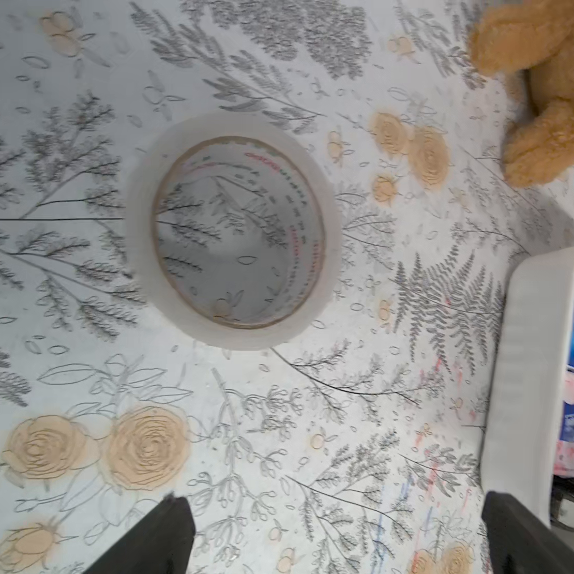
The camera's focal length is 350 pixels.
- how much to nudge the hand left or right for the storage box @ [521, 333]
Give it in inches.
= right: 6
- What left-right shift would put the TCP in line with the tape roll @ [231, 231], in inches?
= left: 2
- How far must the end effector move forward until its tips are level with the storage box @ [521, 333], in inches? Number only.
= 8
